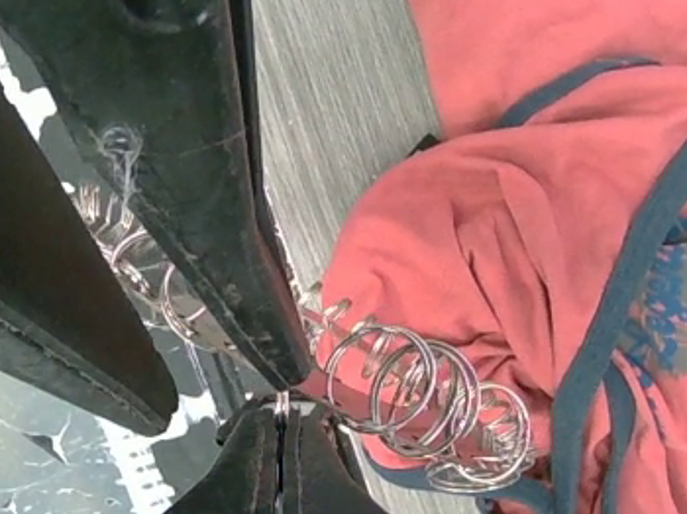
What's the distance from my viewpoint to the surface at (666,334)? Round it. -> approx. 14 inches
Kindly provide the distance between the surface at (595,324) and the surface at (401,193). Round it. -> approx. 4 inches
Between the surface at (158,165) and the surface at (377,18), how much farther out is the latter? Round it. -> approx. 13 inches
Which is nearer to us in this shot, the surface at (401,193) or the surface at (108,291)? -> the surface at (108,291)
